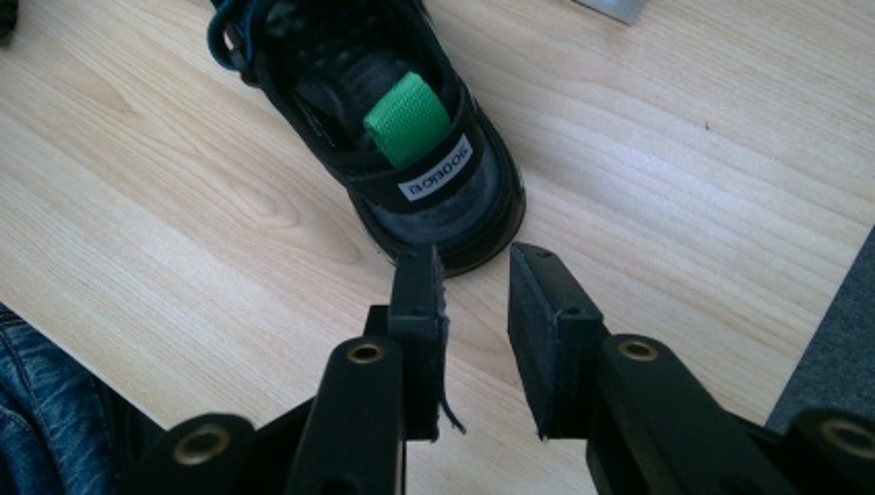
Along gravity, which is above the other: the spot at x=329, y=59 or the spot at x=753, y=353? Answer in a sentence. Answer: The spot at x=329, y=59 is higher.
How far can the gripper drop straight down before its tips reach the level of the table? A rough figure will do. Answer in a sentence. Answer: The drop is 0.09 m.
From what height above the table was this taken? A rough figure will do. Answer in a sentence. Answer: The camera is at 0.21 m.
